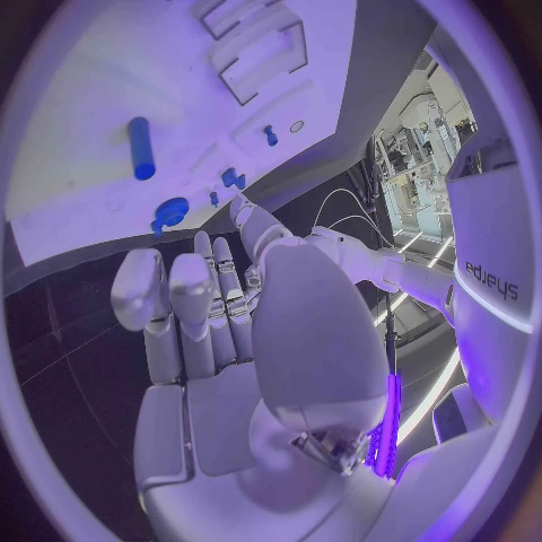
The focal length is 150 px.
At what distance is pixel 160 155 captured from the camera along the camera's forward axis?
121 mm

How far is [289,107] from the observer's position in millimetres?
144

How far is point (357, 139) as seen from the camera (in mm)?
311

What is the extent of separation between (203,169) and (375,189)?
2.408 ft

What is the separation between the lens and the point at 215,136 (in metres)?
0.14

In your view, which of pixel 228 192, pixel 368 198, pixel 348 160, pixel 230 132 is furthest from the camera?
pixel 368 198

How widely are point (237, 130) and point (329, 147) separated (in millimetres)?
264

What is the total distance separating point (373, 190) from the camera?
0.57 meters

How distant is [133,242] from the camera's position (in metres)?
0.24

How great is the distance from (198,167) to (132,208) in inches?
4.14

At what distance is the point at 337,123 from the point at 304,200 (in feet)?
1.55

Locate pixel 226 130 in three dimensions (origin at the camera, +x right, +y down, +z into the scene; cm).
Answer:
(-4.5, -12.8, 14.3)

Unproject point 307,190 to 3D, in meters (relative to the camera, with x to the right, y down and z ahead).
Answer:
(0.195, -0.297, 0.652)

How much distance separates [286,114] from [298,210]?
1.856 ft

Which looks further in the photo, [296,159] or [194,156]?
[296,159]

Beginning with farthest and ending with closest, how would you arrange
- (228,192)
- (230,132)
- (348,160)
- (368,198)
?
(368,198)
(348,160)
(228,192)
(230,132)

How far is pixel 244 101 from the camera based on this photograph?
0.10 metres

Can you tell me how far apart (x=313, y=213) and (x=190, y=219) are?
55.5 cm

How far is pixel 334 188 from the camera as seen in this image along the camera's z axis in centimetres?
63.7

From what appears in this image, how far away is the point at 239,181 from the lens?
24.6 cm

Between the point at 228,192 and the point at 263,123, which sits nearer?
the point at 263,123

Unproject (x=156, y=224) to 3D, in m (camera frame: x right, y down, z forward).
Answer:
(-0.188, -0.064, 0.218)

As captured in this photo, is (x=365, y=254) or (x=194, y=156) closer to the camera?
(x=194, y=156)
